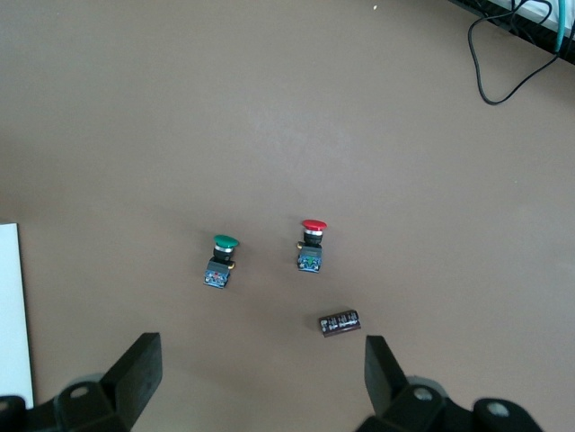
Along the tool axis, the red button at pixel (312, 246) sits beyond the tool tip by 0.377 metres.
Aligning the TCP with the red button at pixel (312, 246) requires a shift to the right.
